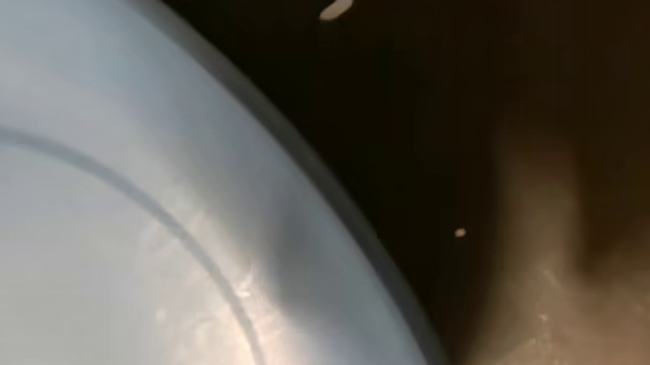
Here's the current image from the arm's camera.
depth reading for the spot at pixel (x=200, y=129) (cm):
11.7
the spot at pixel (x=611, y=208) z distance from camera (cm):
11.0
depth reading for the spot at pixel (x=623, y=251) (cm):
11.2
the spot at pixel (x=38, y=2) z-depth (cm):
11.6
